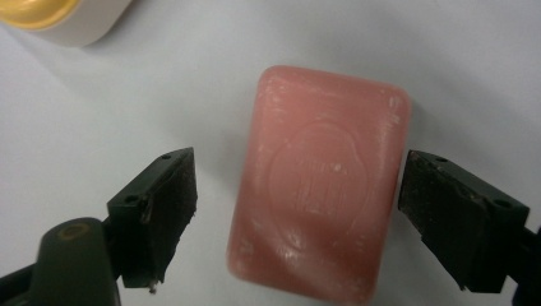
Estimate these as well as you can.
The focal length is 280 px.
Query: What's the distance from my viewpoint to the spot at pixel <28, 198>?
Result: 138 mm
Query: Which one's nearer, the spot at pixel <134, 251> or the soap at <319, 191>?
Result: the spot at pixel <134, 251>
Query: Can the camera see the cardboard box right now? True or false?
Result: false
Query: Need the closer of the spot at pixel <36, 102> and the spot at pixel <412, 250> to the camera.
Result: the spot at pixel <412, 250>
